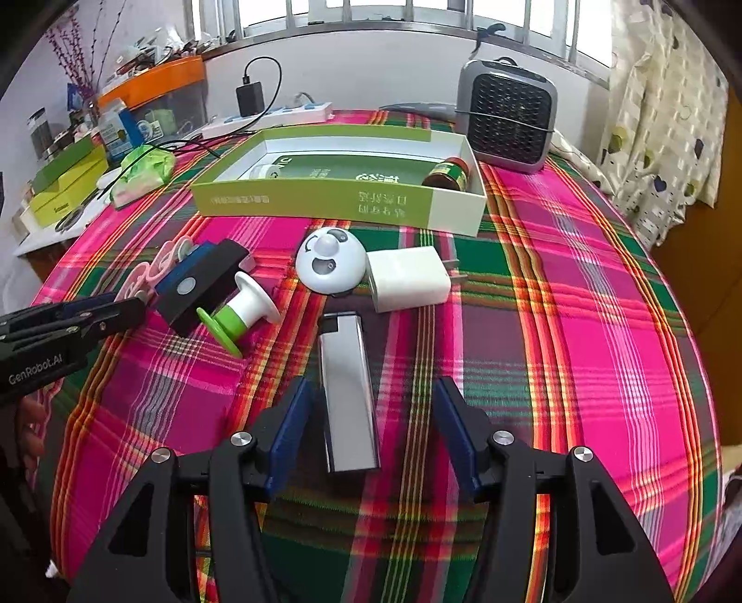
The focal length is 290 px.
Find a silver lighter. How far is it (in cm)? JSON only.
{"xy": [348, 394], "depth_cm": 11.5}
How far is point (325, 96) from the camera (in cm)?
53.5
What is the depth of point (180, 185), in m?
0.28
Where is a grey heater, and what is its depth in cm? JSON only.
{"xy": [508, 116], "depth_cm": 22.9}
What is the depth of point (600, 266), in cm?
18.0
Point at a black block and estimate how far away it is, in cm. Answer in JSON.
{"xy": [200, 285], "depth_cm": 13.9}
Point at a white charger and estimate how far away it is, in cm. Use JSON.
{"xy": [408, 279], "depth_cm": 14.1}
